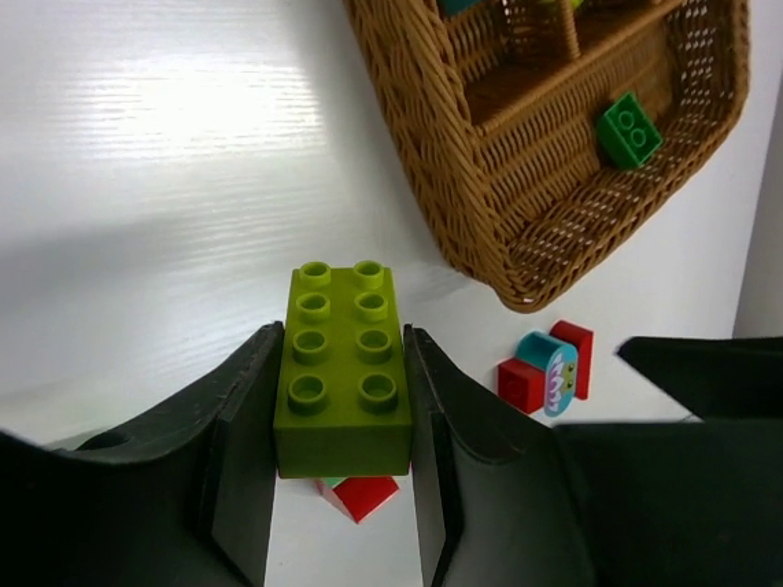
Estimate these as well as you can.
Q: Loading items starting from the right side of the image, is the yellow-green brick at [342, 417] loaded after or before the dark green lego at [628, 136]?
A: after
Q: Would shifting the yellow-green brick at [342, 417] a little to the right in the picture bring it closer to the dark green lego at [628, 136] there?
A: yes
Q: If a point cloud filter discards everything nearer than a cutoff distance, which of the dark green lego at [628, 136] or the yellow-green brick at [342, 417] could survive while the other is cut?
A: the dark green lego
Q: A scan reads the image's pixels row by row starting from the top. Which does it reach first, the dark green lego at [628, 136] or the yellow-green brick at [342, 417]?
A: the dark green lego
